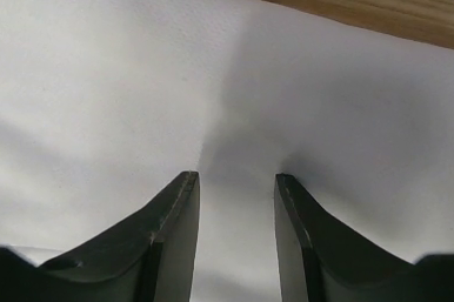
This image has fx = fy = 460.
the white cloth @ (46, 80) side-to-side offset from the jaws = 0.068 m left
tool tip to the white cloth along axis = 0.037 m
